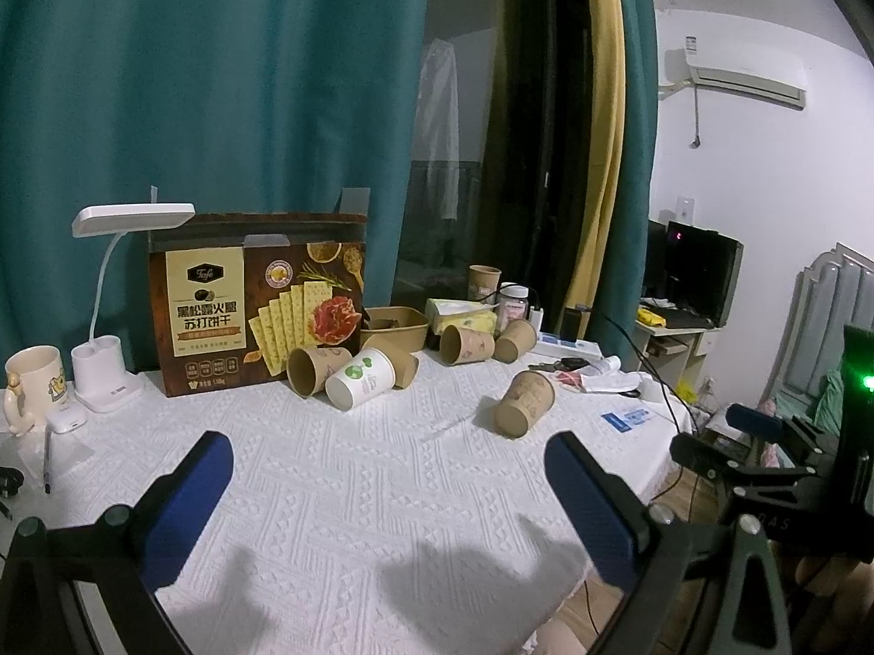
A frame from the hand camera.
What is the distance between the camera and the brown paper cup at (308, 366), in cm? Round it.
about 54 cm
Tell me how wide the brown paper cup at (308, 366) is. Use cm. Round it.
about 9 cm
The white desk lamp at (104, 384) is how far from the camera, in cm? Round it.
about 43 cm
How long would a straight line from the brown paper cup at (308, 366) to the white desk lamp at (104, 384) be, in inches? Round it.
about 13 in
